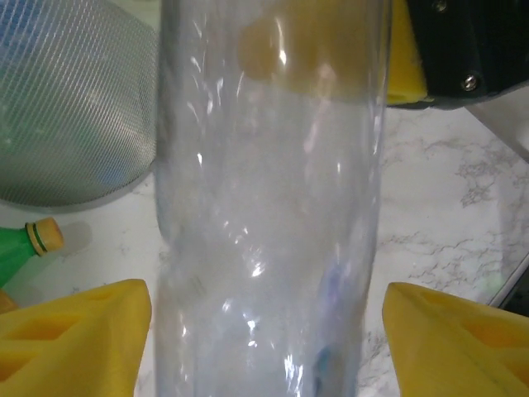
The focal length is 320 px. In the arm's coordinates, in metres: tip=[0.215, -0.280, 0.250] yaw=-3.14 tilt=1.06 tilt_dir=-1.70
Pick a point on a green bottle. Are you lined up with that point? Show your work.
Green bottle: at (39, 239)
Going straight down, the gripper lands at: (209, 356)
Gap right in the picture ≈ -0.157 m
Gap up in the picture ≈ 0.082 m
Picture right, in the arm's axes = (cos(yaw), sin(yaw)) = (cos(-3.14), sin(-3.14)) = (-1.000, -0.002)
Picture up, in the arm's axes = (-sin(yaw), cos(yaw)) = (0.002, -1.000)
Move = gap right * picture right + gap up * picture up = -0.157 * (-1.000, -0.002) + 0.082 * (0.002, -1.000) = (0.157, -0.082) m
Goal = tip + move = (0.215, -0.280) + (0.157, -0.082) = (0.372, -0.362) m
Length of the move = sqrt(0.157^2 + (-0.082)^2) = 0.177 m
Lined up (within 0.02 m)? 0.177 >= 0.02, so no
